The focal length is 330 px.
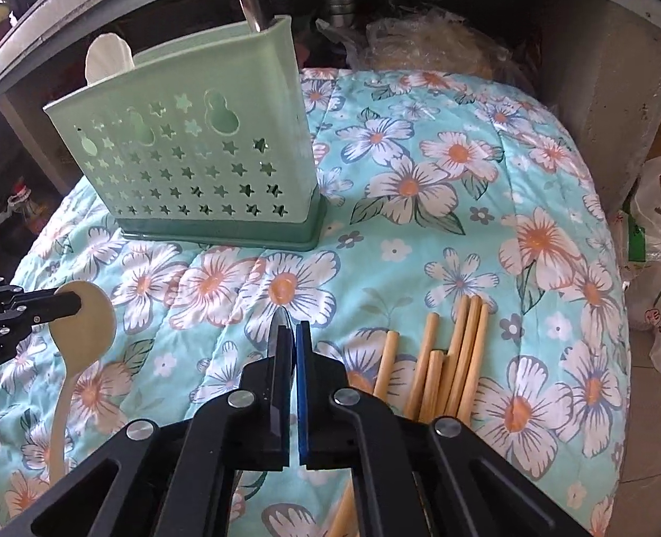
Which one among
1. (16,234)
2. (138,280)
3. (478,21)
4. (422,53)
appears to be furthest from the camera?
(16,234)

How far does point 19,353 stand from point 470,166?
43.0 centimetres

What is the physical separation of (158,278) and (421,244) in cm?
18.7

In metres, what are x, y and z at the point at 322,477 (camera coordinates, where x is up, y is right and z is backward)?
(-0.105, -0.001, -0.139)

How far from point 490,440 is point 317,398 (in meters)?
0.111

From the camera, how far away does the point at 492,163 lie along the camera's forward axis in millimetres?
238

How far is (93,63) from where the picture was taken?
0.584 ft

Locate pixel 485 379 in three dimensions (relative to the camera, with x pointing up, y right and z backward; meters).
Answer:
(-0.059, 0.084, -0.152)

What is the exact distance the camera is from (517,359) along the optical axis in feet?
0.504

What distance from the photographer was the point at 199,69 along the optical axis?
12.8 centimetres

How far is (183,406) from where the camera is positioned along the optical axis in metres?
0.165

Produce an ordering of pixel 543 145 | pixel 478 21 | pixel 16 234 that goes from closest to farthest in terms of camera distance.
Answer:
1. pixel 543 145
2. pixel 478 21
3. pixel 16 234

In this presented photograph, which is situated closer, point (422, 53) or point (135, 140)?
point (135, 140)

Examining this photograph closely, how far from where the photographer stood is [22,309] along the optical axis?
0.454 feet

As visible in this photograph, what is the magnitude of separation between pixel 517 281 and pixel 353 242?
0.109 metres

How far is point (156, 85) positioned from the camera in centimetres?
13.5

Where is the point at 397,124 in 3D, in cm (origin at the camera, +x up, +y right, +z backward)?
(13.3, 6.6, -27.9)

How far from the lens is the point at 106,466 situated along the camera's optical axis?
0.159 feet

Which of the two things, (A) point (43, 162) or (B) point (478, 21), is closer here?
(B) point (478, 21)

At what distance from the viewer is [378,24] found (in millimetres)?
371

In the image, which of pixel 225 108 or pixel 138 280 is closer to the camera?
pixel 225 108

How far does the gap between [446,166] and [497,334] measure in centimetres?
14.1

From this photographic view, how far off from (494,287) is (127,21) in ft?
4.393
